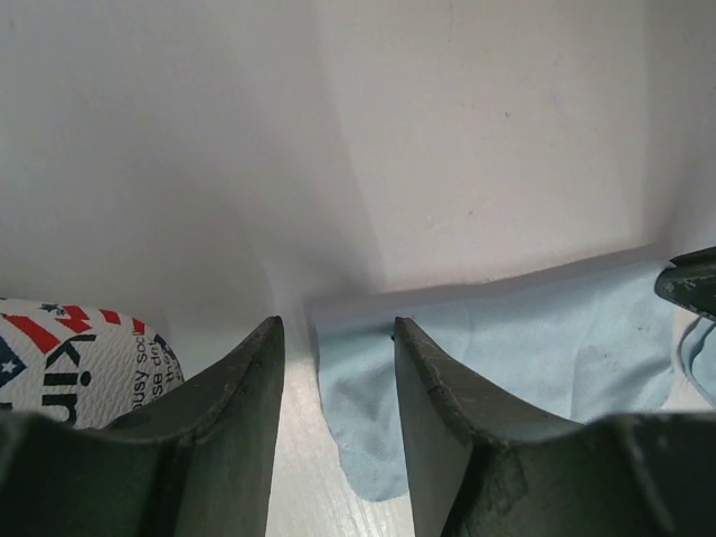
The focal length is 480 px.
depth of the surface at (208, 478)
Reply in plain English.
The estimated depth of the surface at (208, 478) from the camera is 6.4 centimetres.

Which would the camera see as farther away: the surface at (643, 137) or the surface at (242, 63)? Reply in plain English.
Of the surface at (643, 137) and the surface at (242, 63), the more distant from the viewpoint is the surface at (643, 137).

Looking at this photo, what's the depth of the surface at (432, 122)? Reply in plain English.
The surface at (432, 122) lies at roughly 14.9 centimetres from the camera.

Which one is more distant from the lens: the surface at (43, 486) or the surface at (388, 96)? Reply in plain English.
Between the surface at (43, 486) and the surface at (388, 96), the object deeper in the scene is the surface at (388, 96).

